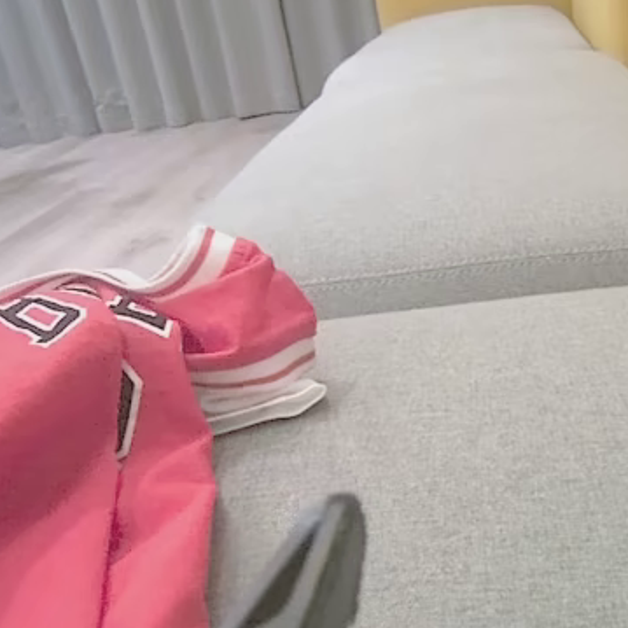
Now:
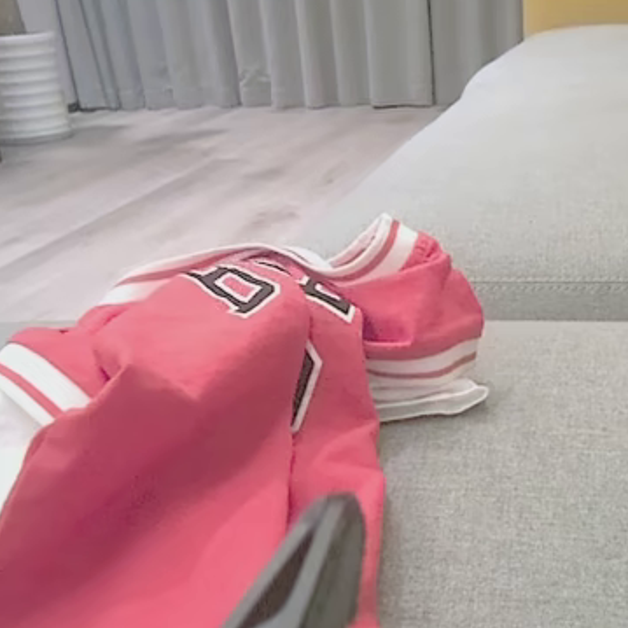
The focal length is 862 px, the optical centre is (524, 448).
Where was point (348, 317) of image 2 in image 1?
[166, 332]
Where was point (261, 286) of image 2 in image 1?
[66, 312]
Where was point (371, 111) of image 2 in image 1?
[237, 122]
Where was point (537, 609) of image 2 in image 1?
[377, 598]
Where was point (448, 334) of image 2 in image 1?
[278, 337]
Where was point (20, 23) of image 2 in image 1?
out of view
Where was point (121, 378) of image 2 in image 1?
out of view
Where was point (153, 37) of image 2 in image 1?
out of view
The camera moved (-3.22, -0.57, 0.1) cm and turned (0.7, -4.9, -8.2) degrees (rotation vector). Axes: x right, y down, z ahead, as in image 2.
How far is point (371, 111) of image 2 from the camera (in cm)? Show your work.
Match in image 1: (237, 122)
Lens distortion: small
With the camera's turn undone = (237, 122) rotated by (-0.7, 4.9, 8.2) degrees = (365, 110)
Parallax in x = 365 - 371 = -6 px, too small to triangulate
Estimated depth ≈ 371.3 cm
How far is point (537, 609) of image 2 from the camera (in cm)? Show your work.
Match in image 1: (377, 598)
Lens distortion: small
With the camera's turn undone = (377, 598) rotated by (-0.7, 4.9, 8.2) degrees = (431, 590)
Parallax in x = 431 - 537 = -106 px
Pixels from centre = 431 - 524 = -93 px
Depth = (focal length * move right - pixels from centre * move ahead) / parallax = (862 * (-3.22) - (-93) * 0.1) / (-106) = (-2775.64 - (-9.3)) / (-106) = -2766.34 / (-106) = 26.1 cm
